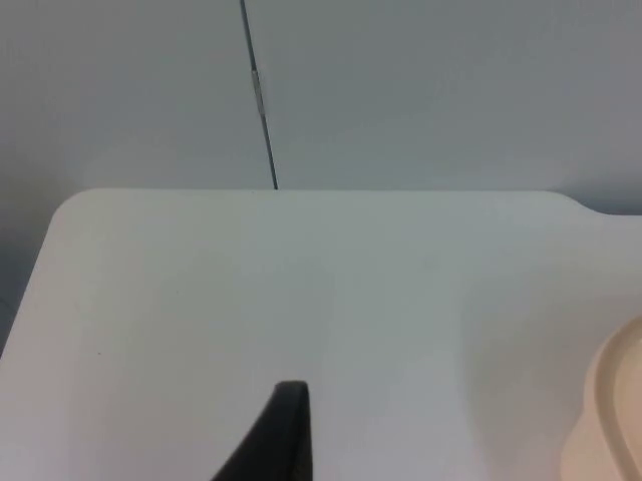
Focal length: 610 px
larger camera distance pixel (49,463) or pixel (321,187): Pixel (321,187).
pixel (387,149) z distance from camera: 550mm.
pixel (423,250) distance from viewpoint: 555mm.
